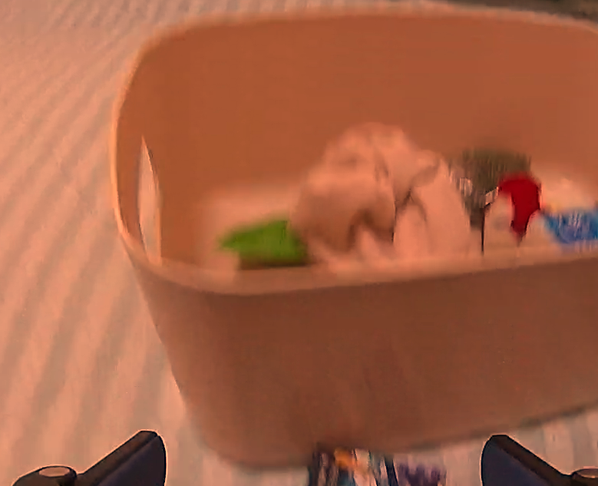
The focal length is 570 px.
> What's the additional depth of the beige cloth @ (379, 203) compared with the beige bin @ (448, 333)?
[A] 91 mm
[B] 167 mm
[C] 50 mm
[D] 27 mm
[A] 91 mm
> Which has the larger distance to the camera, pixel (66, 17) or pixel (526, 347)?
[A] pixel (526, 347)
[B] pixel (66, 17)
[B] pixel (66, 17)
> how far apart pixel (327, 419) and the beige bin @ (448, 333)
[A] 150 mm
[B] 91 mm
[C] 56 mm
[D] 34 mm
[C] 56 mm
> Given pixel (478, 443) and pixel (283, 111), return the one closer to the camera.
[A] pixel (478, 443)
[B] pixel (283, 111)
[A] pixel (478, 443)
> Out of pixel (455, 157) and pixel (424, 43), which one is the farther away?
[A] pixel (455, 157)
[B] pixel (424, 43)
[A] pixel (455, 157)
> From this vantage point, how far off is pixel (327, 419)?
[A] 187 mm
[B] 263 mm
[A] 187 mm
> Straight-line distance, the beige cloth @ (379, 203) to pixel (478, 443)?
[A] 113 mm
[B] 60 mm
[A] 113 mm
